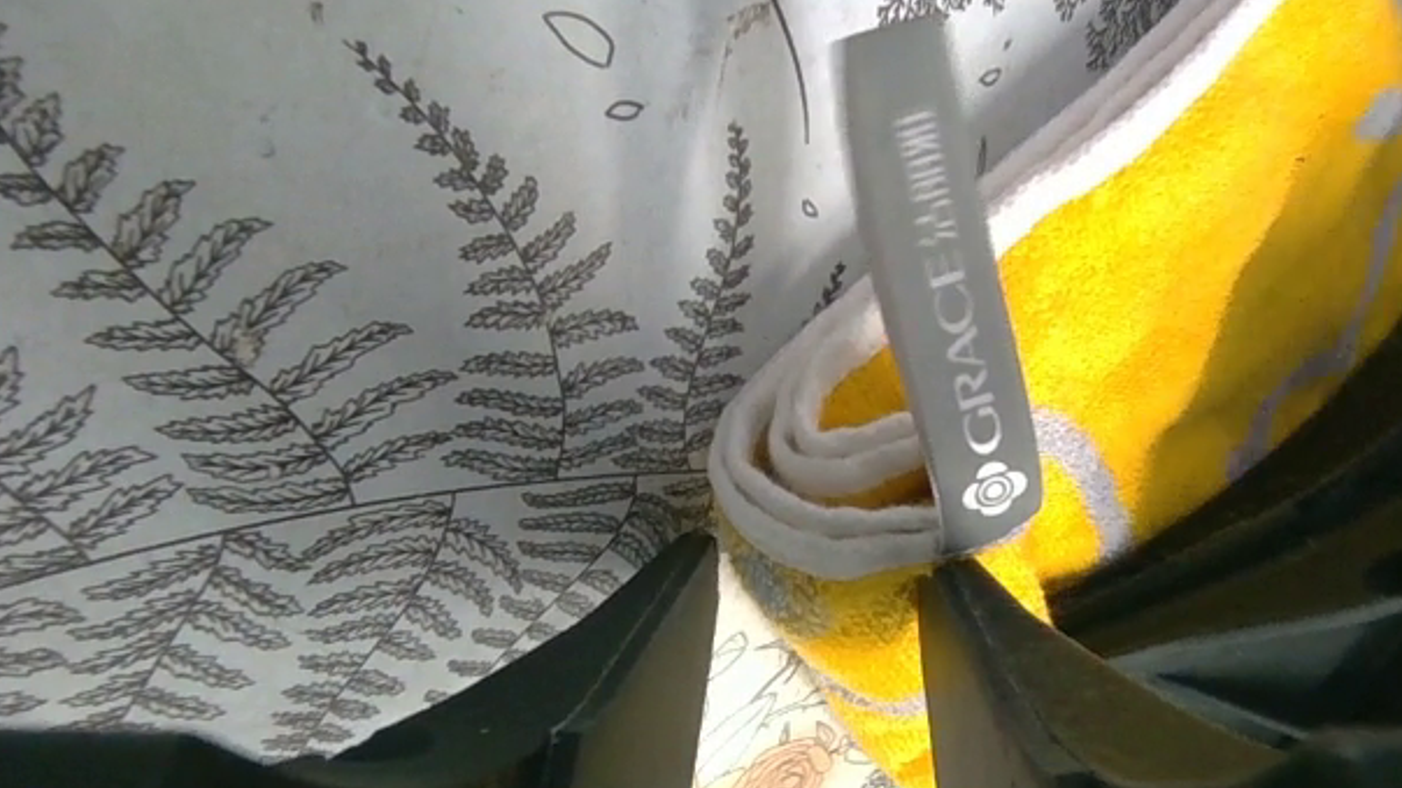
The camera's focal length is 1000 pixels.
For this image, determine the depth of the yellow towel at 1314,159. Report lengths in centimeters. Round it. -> 18 cm
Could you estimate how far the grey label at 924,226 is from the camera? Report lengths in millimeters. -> 108 mm
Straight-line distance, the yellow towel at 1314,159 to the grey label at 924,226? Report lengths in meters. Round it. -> 0.11 m
